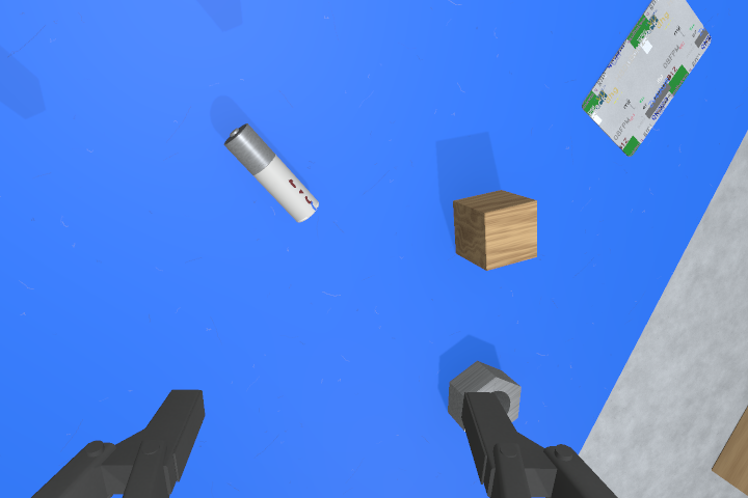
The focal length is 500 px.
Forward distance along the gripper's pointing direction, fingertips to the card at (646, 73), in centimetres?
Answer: Close to 18.0 cm.
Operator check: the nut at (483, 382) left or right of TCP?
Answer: Right.
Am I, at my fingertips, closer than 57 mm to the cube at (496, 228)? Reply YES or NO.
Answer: NO
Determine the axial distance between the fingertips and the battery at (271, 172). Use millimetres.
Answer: 89 mm in the pointing direction.
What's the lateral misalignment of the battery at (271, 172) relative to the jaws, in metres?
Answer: Probably 0.030 m to the left.
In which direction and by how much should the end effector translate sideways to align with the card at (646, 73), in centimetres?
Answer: It comes to 18.0 cm to the right.
